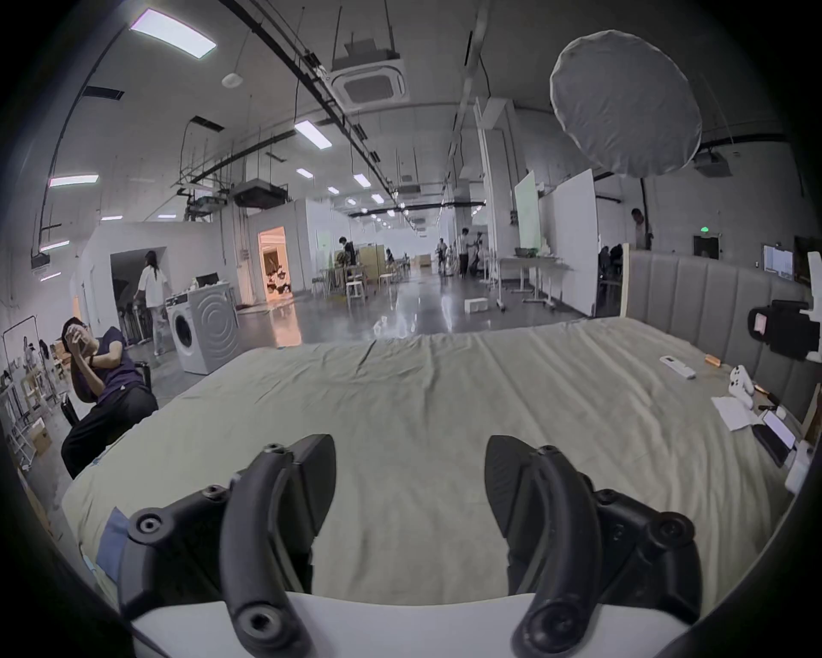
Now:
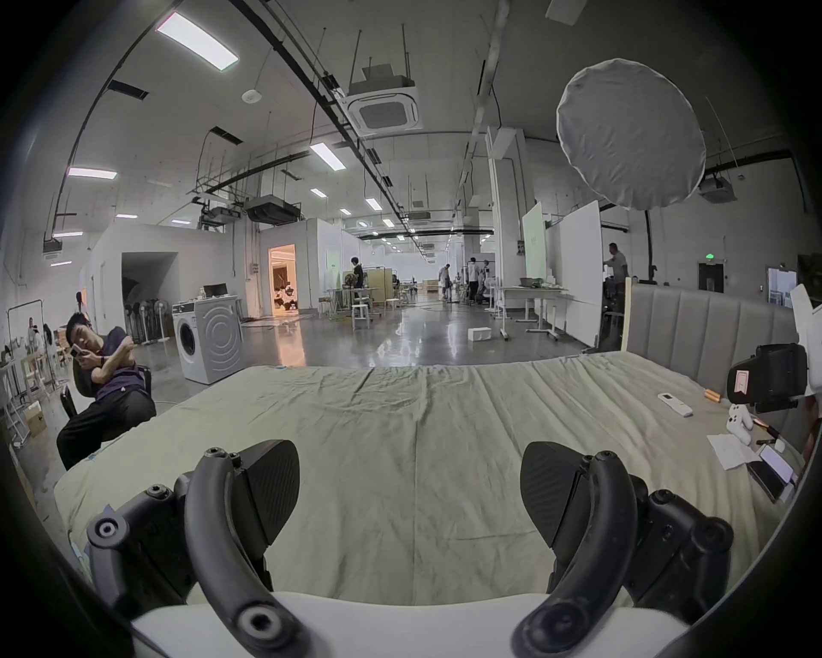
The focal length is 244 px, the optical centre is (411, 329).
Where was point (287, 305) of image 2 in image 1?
[280, 289]
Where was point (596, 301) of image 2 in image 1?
[591, 270]
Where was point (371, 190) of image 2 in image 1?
[359, 166]
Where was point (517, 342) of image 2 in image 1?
[513, 312]
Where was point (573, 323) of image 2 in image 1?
[569, 292]
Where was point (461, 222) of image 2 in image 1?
[452, 195]
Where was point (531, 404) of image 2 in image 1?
[538, 366]
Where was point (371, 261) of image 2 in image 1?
[362, 238]
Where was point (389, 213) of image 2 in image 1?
[378, 188]
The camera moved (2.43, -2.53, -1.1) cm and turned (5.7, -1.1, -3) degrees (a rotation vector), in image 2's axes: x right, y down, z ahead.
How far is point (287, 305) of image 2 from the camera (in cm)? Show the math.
Same point in image 1: (280, 289)
Lens distortion: too large to triangulate
Estimated depth ≈ 694.3 cm
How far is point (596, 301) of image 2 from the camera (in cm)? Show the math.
Same point in image 1: (591, 270)
Lens distortion: too large to triangulate
Estimated depth ≈ 230.3 cm
